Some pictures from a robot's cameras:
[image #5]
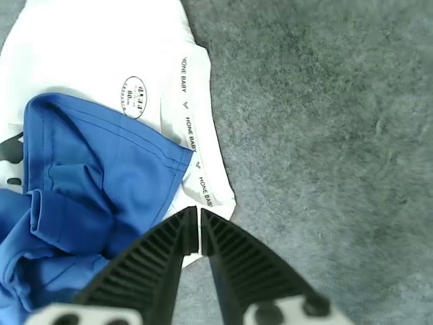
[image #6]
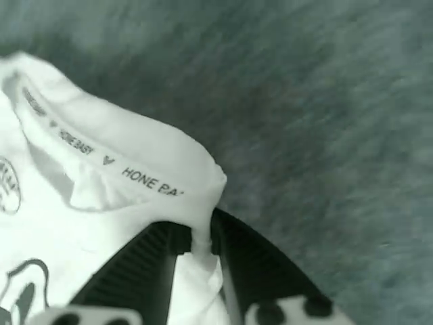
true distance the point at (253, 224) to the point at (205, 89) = 91mm
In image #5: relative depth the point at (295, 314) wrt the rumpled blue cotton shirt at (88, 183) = -173mm
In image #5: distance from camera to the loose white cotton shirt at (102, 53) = 236mm
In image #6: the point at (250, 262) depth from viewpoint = 98mm
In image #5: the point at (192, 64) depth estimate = 232mm
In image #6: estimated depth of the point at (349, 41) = 170mm
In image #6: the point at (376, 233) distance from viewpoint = 191mm
